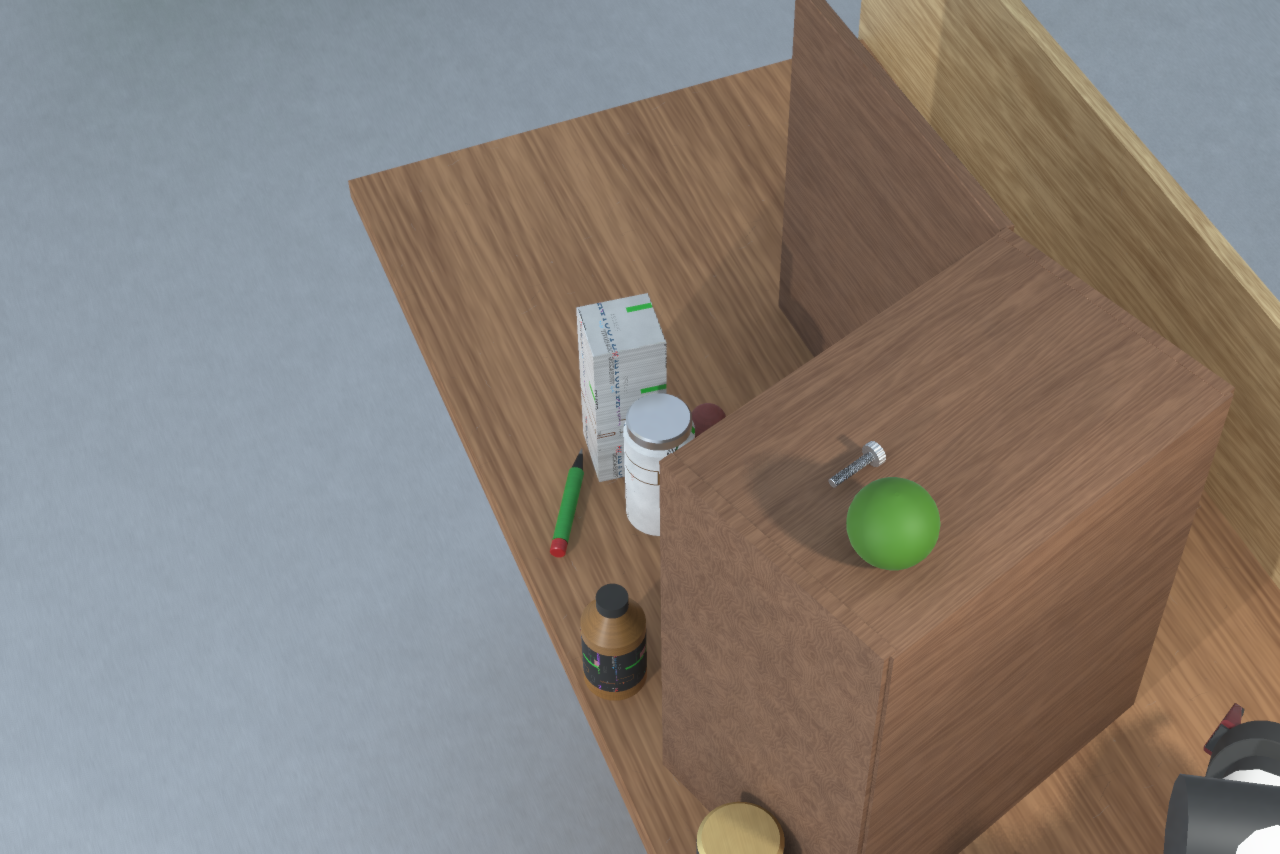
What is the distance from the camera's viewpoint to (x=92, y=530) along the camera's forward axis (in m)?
2.967

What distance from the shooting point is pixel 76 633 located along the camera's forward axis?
284.6 centimetres

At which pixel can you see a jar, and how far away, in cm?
(644, 448), 190.8 cm

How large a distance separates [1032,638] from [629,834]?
3.859 ft

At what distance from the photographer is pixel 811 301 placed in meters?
2.112

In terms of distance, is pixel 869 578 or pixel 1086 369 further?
pixel 1086 369

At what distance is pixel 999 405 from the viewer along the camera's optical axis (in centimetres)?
153.0

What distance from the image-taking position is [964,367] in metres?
1.556

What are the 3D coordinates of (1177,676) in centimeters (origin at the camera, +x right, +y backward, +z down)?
(51.3, -189.0, 23.8)

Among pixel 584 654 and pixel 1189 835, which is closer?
pixel 1189 835

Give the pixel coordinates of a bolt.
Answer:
(868, 457)

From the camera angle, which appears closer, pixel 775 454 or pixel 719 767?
pixel 775 454

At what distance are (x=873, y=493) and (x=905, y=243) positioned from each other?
19.77 inches

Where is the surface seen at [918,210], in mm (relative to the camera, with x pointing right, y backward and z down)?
(252, -1791, -196)

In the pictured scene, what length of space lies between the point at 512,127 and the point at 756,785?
207.0 centimetres

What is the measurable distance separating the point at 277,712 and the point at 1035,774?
51.09 inches

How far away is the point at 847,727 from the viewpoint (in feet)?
4.861

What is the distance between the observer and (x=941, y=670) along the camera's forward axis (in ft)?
4.785

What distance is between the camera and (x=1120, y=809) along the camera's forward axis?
1.798 metres
